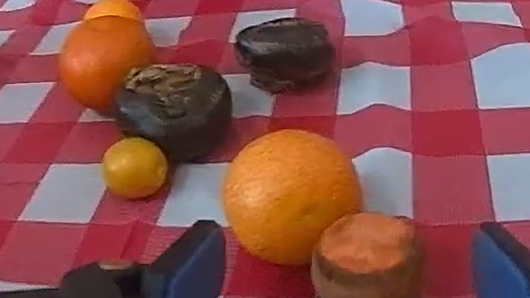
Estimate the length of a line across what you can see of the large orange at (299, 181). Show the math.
Actual size ≈ 3.9 cm
Opposite edges: (239, 243), (336, 144)
Size in pixels = √((336 − 239)² + (243 − 144)²) = 139 px
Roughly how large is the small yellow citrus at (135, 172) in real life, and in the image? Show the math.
Actual size ≈ 2.2 cm
Opposite edges: (130, 200), (143, 138)
Size in pixels = √((143 − 130)² + (200 − 138)²) = 63 px
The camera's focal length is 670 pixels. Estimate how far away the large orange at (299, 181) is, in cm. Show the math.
Depth = focal length × actual size ÷ size in pixels = 670 × 3.9 ÷ 139 = 18.8 cm
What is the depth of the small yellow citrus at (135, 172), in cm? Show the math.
Depth = focal length × actual size ÷ size in pixels = 670 × 2.2 ÷ 63 = 23.4 cm
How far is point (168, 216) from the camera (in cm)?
21.2
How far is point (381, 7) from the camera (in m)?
0.329
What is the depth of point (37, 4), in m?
0.383
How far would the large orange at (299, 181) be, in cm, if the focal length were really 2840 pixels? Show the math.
Depth = focal length × actual size ÷ size in pixels = 2840 × 3.9 ÷ 139 = 79.7 cm
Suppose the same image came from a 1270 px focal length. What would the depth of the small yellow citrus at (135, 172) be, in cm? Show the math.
Depth = focal length × actual size ÷ size in pixels = 1270 × 2.2 ÷ 63 = 44.3 cm
